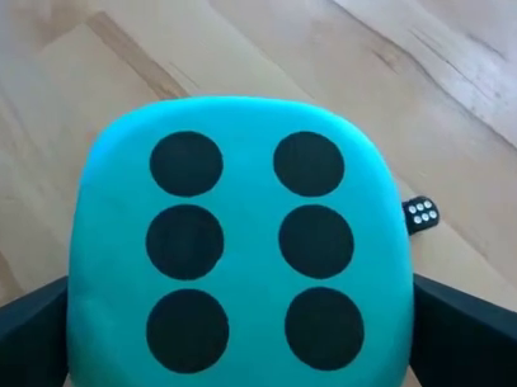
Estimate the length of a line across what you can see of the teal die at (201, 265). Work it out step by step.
Physical size: about 7.5 cm
Edges: (70, 265), (410, 265)
Size in pixels = 410 - 70 = 340 px
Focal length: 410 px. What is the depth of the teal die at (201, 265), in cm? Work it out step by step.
Depth = focal length * physical size / size in pixels = 410 * 7.5 / 340 = 9.0 cm
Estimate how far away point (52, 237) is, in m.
0.173
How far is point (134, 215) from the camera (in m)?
0.092
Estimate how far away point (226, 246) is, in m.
0.090
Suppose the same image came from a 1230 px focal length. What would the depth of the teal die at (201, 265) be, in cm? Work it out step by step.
Depth = focal length * physical size / size in pixels = 1230 * 7.5 / 340 = 27.1 cm
